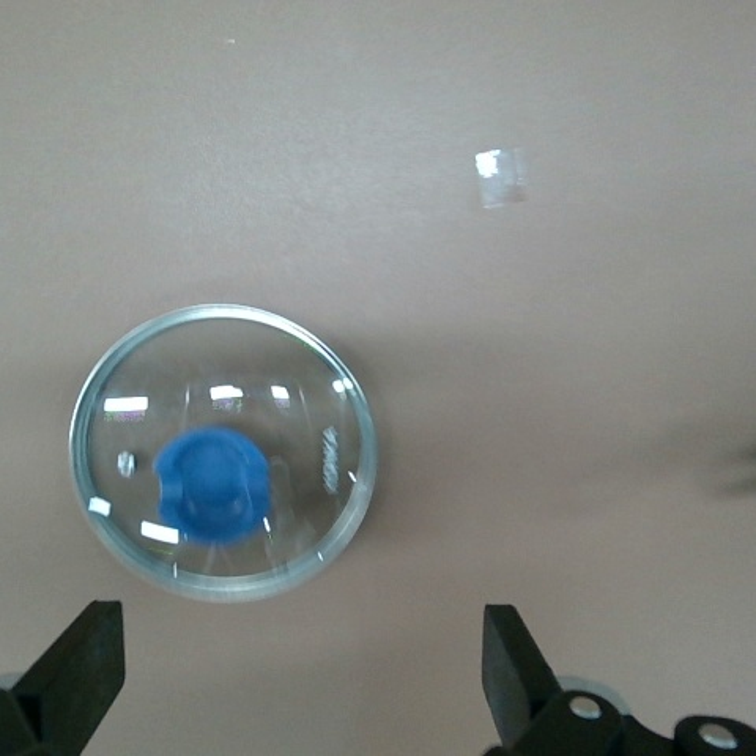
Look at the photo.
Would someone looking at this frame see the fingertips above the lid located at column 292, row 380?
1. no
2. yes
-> 1. no
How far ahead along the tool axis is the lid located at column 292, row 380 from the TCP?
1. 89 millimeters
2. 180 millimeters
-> 2. 180 millimeters
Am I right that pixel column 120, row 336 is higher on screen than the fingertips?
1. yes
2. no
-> 1. yes
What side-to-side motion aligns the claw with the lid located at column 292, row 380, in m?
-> 0.019 meters to the left
